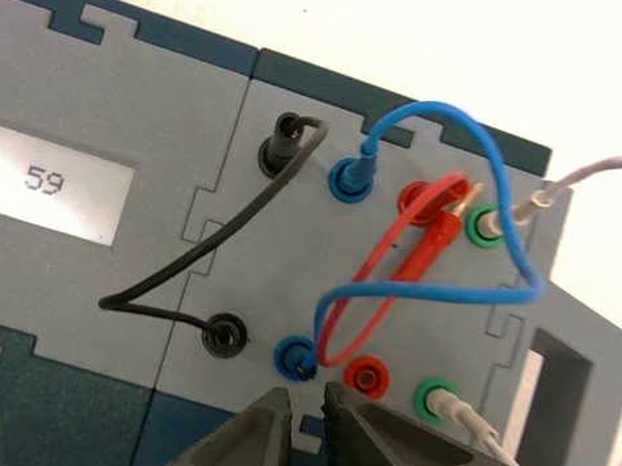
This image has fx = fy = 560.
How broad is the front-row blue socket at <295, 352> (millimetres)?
13 mm
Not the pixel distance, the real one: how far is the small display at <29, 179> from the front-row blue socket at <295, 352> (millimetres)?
96 mm
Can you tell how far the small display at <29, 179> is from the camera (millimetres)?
167 mm
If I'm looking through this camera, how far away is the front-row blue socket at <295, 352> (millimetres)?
171 mm
